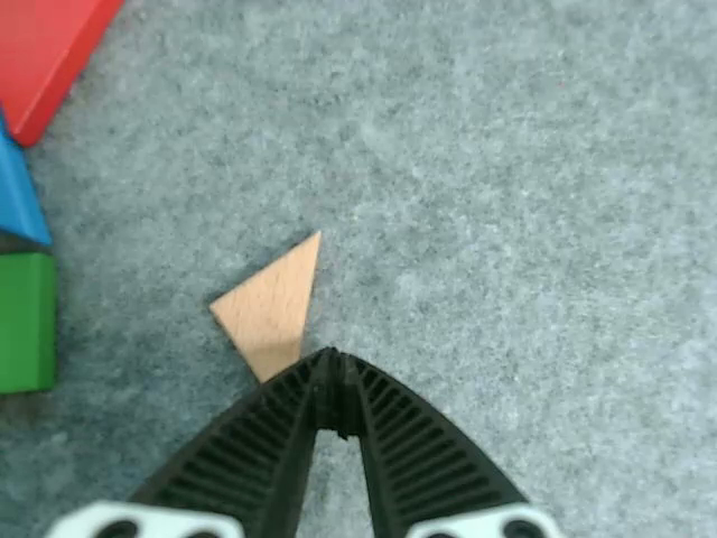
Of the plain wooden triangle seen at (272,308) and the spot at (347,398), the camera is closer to the spot at (347,398).
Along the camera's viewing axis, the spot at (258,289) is 13 centimetres out.
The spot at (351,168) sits 14 centimetres from the camera.
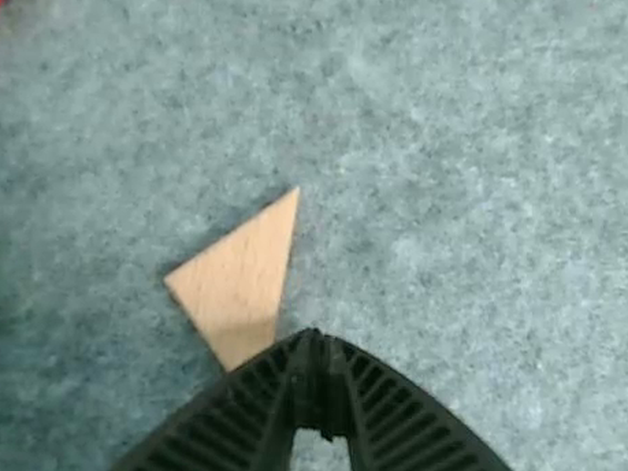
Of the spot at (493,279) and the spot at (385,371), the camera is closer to the spot at (385,371).
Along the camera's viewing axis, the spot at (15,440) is 14 centimetres out.
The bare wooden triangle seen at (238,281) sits 13 centimetres from the camera.
